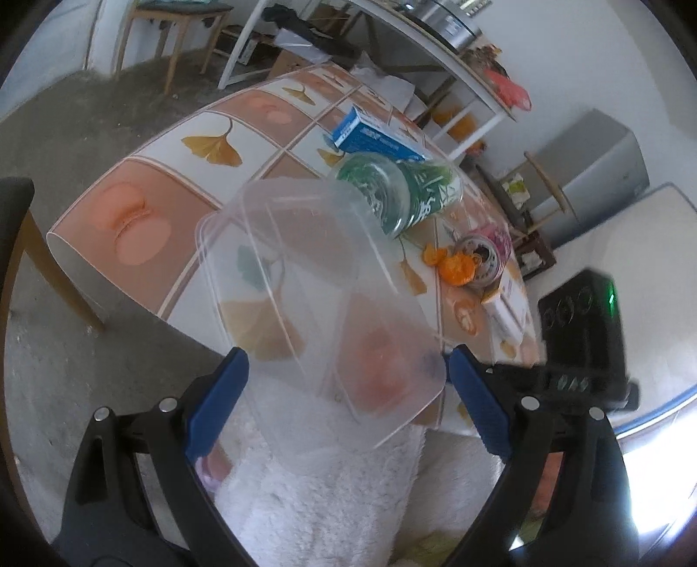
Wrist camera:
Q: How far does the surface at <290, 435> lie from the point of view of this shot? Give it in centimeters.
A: About 12.4 centimeters
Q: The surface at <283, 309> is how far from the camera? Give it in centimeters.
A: About 15.0 centimeters
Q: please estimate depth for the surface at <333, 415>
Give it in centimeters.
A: About 13.9 centimeters
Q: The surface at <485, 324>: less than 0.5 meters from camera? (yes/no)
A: Yes
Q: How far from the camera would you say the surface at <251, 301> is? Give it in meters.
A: About 0.141 meters
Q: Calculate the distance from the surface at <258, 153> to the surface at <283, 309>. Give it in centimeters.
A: About 13.6 centimeters
